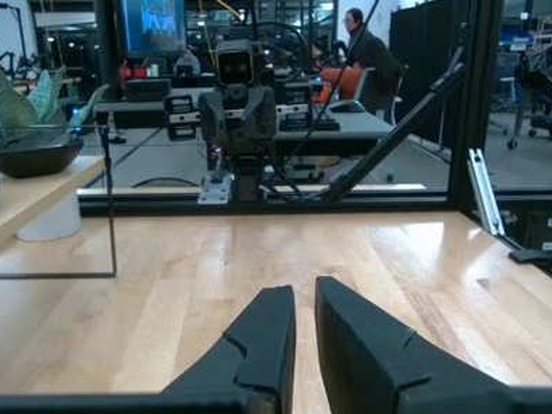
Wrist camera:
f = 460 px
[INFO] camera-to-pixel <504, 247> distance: 631mm
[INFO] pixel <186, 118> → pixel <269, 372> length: 557mm
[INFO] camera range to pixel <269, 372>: 63mm
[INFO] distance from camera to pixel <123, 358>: 396mm
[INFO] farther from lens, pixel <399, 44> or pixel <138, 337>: pixel <399, 44>
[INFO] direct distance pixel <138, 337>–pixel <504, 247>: 492mm
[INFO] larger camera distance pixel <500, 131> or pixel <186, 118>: pixel <500, 131>
